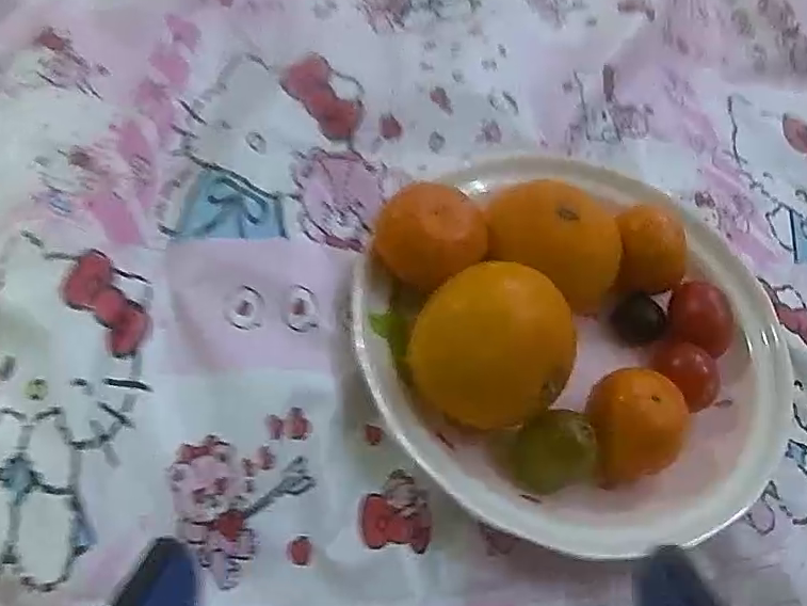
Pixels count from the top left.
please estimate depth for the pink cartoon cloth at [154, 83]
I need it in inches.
12 in
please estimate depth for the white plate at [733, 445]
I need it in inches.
10 in
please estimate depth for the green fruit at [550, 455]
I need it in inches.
9 in
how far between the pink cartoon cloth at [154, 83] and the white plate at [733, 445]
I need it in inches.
13 in
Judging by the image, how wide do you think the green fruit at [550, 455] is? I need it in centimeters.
3 cm
